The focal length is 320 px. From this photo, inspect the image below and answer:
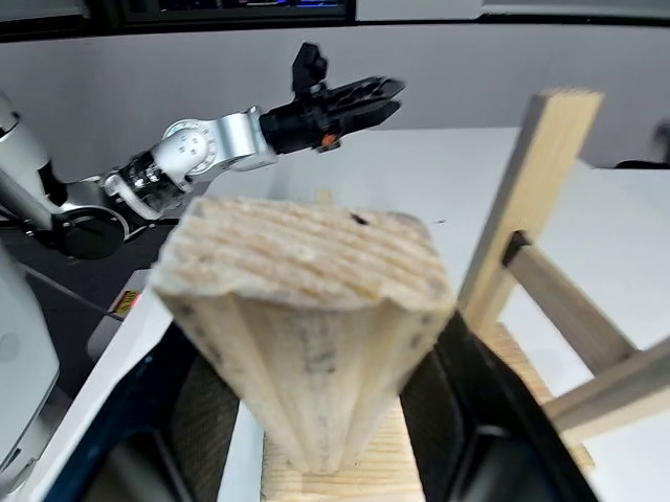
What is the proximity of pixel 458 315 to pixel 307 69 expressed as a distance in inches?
13.73

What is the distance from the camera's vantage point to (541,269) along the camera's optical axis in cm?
21.0

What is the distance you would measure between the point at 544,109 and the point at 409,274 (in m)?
0.21

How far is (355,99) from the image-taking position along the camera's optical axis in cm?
31.9

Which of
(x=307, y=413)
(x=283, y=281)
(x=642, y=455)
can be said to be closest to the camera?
(x=283, y=281)

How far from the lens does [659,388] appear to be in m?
0.13

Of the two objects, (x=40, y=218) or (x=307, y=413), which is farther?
(x=40, y=218)

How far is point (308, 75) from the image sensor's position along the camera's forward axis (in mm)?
337

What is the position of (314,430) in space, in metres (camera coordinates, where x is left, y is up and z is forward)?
(0.004, -0.046, 0.091)

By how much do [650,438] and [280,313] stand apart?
0.35 m

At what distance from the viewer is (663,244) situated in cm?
44.0

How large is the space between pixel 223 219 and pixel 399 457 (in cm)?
23.4

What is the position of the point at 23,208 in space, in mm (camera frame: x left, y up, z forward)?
(297, 59, 308)

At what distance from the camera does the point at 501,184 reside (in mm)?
230

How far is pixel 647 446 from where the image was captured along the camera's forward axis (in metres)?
0.24

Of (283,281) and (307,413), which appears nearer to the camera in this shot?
(283,281)

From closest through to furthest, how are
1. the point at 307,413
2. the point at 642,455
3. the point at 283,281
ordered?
the point at 283,281, the point at 307,413, the point at 642,455

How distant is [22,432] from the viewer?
245 millimetres

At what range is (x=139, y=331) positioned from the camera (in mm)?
353

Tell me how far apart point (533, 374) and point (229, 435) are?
286 mm

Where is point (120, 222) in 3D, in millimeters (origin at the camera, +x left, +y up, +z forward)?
(231, 52, 356)

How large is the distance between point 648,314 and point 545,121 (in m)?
0.30

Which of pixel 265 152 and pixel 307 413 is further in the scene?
pixel 265 152
